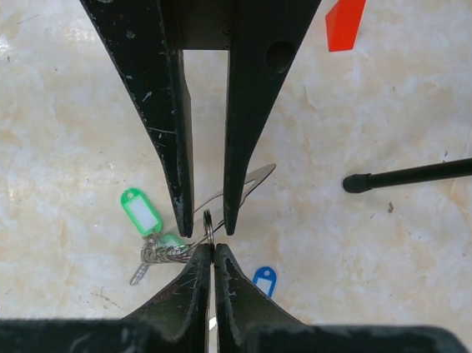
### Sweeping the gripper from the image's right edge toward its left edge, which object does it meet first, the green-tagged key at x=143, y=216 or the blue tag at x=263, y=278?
The blue tag.

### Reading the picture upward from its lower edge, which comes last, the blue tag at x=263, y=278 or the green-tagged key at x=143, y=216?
The green-tagged key.

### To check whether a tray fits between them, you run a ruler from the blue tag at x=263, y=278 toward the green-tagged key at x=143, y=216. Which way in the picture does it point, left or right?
Left.

